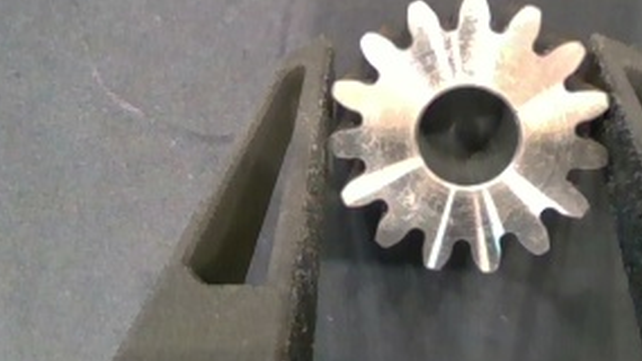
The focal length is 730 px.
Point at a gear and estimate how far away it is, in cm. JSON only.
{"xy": [467, 145], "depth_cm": 12.0}
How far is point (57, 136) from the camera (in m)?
0.144
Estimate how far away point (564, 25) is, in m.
0.128
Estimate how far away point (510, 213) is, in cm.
11.5
